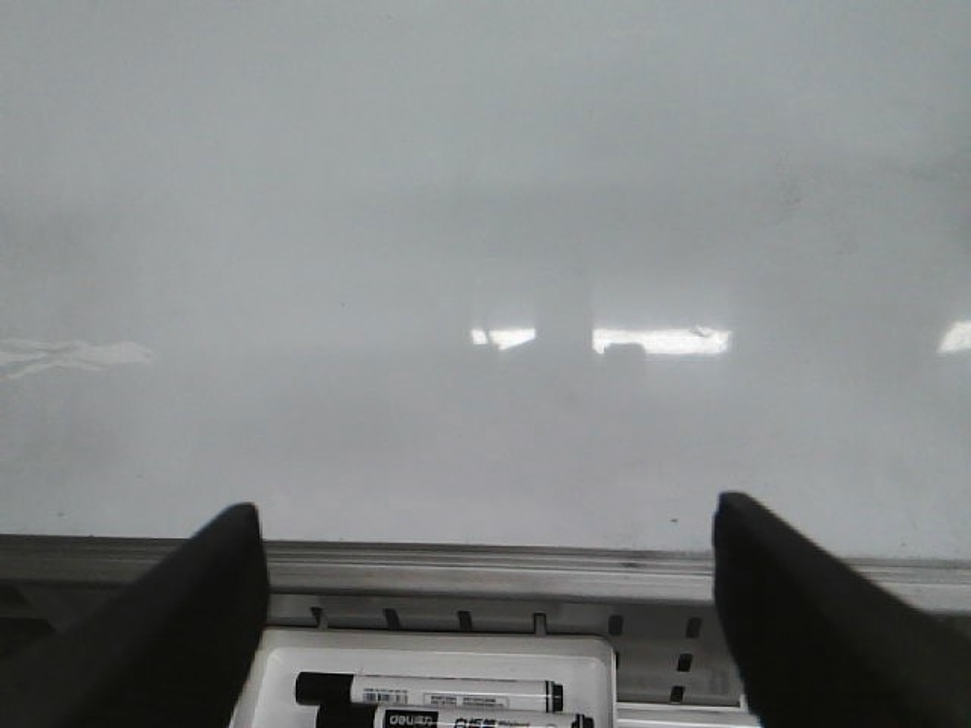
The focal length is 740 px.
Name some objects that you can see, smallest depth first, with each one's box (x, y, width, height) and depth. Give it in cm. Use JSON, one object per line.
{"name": "white plastic tray", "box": [232, 629, 384, 99], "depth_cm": 39.9}
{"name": "whiteboard marker", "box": [294, 672, 269, 41], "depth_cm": 40.5}

